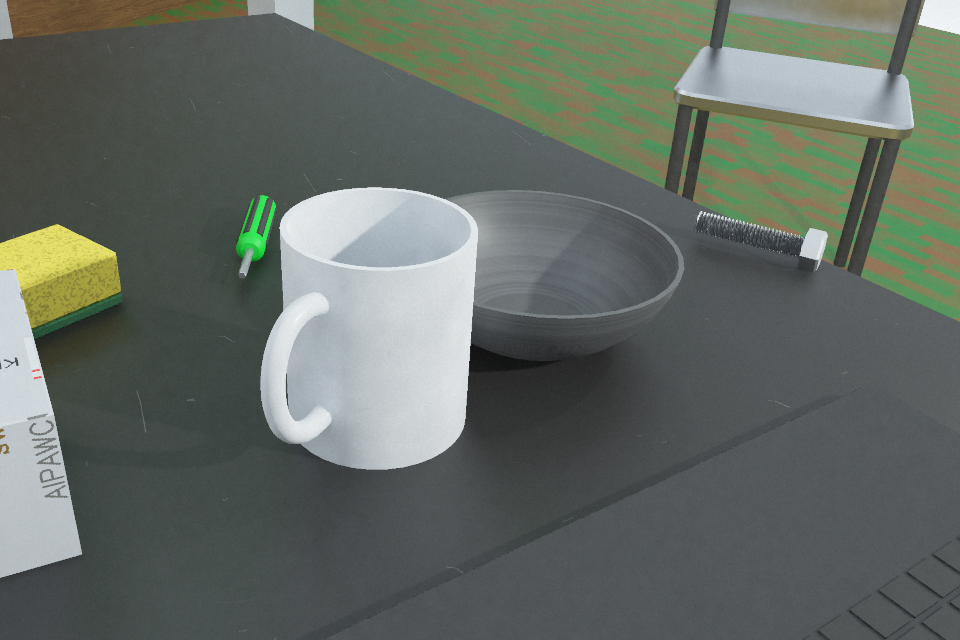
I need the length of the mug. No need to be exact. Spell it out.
thirteen centimetres
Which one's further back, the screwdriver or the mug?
the screwdriver
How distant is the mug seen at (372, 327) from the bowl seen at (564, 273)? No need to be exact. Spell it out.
twenty-two centimetres
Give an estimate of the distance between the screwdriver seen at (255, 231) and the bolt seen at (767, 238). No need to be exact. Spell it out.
thirty-five centimetres
